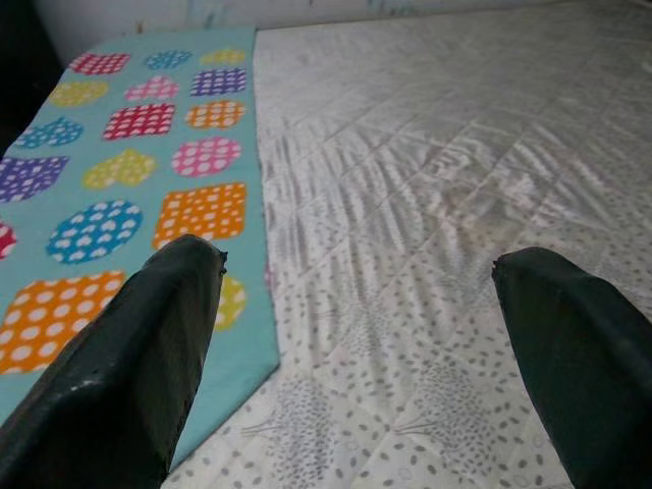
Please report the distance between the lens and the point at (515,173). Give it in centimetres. About 65.5 centimetres.
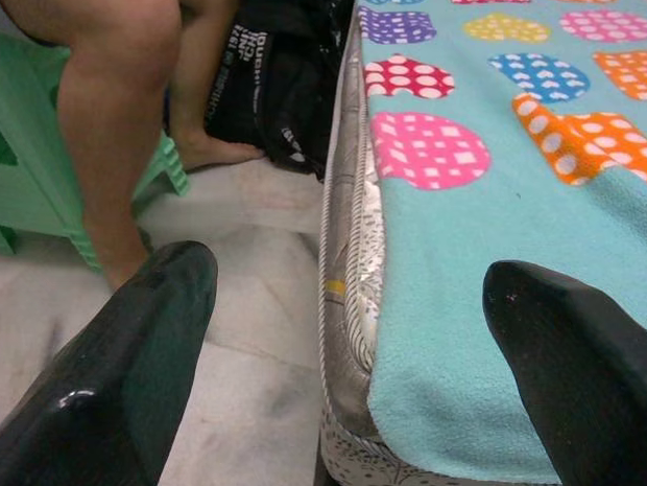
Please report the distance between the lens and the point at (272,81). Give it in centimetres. About 102.2 centimetres.
